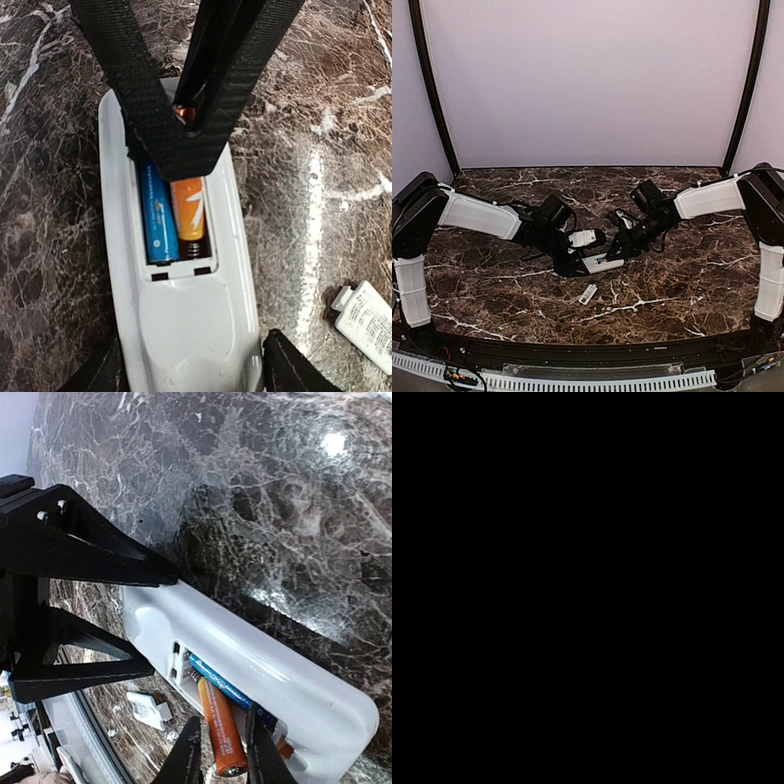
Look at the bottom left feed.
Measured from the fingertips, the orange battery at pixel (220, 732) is 0.3 centimeters away.
